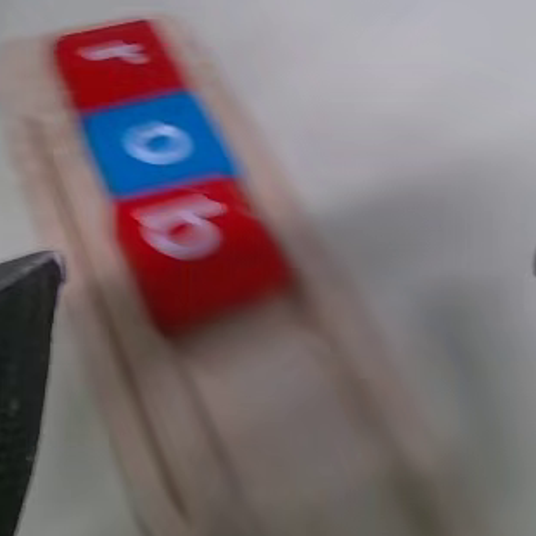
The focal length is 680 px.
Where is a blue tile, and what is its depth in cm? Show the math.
Location: (156, 144)
Opposite edges: (95, 158), (215, 132)
Span in the image = sqrt((215 - 95)**2 + (158 - 132)**2) = 123 px
Physical span ~ 3.1 cm
Depth = focal length * physical span / span in the image = 680 * 3.1 / 123 = 17.1 cm
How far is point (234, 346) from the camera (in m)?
0.143
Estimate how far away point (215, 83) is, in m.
0.194
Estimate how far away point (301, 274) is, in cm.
15.6
